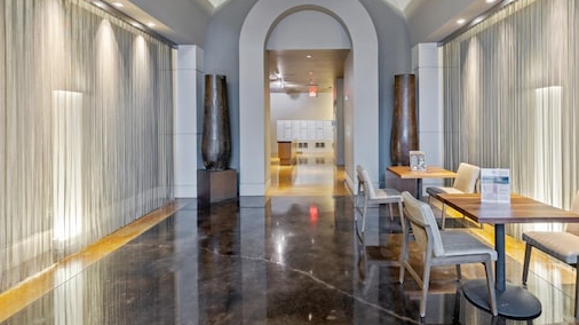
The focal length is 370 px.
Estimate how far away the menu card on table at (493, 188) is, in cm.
326.0
